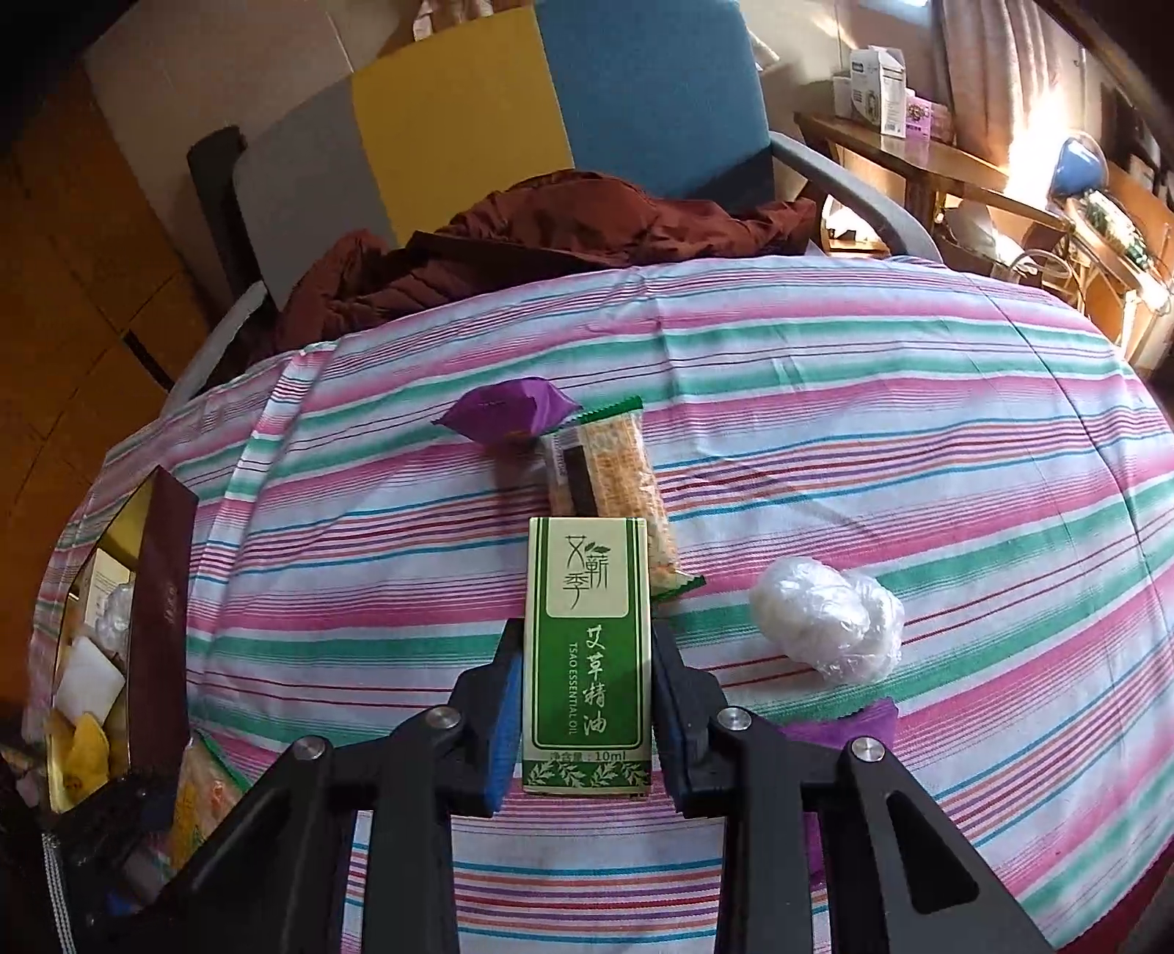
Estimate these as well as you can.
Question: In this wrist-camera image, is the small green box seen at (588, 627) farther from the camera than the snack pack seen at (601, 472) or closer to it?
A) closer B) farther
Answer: A)

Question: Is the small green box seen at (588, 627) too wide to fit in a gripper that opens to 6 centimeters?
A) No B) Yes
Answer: A)

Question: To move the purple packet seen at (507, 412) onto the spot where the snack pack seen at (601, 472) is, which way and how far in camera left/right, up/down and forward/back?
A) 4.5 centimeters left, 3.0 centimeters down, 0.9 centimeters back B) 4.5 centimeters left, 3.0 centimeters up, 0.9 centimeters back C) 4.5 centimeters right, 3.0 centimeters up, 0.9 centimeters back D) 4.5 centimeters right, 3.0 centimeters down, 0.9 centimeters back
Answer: D)

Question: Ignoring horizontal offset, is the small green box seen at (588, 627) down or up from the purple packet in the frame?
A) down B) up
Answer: A)

